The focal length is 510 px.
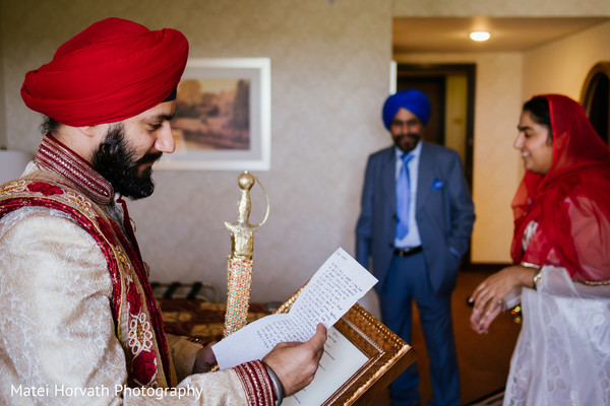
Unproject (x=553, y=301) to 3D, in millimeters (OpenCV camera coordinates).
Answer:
(1024, 408, 2100)

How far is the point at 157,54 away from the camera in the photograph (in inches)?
46.8

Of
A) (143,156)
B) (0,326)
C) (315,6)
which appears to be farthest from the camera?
(315,6)

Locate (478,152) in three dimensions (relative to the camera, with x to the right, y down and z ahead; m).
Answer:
(2.31, -0.67, 6.79)

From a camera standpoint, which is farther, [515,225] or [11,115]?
[11,115]

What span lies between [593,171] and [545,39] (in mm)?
3933

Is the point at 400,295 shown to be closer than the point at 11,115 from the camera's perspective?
Yes

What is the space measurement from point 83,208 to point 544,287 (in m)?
1.81

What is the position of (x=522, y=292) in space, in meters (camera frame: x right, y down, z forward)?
(0.93, 0.39, 2.19)

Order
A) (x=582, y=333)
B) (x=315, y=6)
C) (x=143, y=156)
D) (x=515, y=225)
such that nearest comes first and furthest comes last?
(x=143, y=156), (x=582, y=333), (x=515, y=225), (x=315, y=6)

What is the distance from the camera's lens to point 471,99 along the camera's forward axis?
6723 millimetres

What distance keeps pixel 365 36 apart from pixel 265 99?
3.05 feet

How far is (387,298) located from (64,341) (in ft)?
8.66

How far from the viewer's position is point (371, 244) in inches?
139

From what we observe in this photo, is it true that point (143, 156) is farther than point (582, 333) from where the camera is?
No

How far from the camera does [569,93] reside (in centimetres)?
525

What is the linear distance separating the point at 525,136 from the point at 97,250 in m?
2.17

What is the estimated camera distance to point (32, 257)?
3.15ft

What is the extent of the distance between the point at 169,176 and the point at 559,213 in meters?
3.01

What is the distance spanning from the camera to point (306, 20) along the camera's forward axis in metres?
4.02

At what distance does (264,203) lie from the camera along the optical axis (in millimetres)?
4184

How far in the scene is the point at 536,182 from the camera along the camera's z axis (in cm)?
263

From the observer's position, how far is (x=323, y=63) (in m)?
4.05
